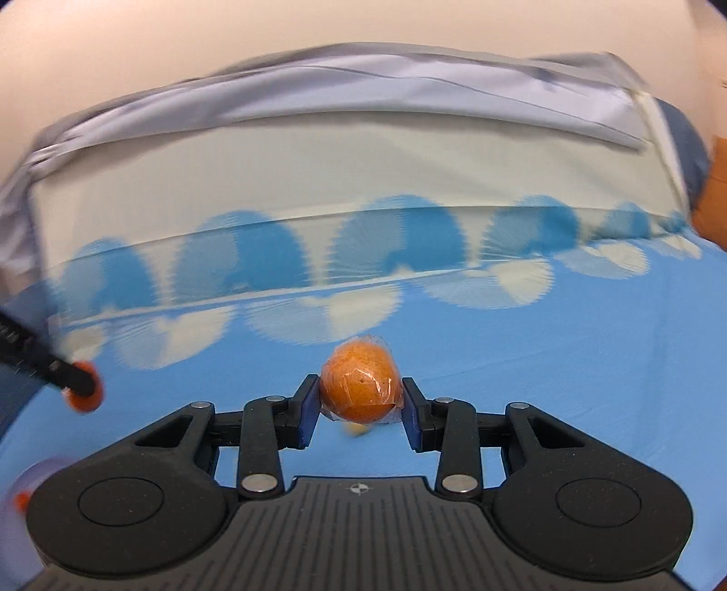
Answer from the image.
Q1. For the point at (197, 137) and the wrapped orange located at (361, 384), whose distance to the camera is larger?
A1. Probably the point at (197, 137).

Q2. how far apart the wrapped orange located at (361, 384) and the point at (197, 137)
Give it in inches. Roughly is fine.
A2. approx 23 in

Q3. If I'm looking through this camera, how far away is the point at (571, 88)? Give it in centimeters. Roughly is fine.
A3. It's about 54 cm away.

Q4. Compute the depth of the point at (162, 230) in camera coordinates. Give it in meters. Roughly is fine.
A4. About 0.54 m from the camera.

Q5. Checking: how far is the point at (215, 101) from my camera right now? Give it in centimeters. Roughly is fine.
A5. 46 cm from the camera.

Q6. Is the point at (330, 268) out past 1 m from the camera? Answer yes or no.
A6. no

